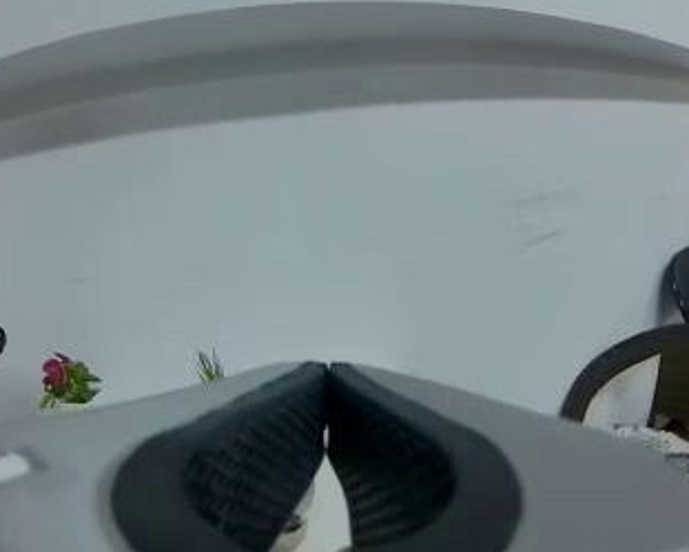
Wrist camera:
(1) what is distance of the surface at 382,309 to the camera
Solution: I'd say 739 mm.
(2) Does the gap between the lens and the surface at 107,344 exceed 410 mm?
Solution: yes
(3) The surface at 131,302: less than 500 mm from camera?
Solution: no
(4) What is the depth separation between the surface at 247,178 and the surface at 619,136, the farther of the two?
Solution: Estimated 198 mm.
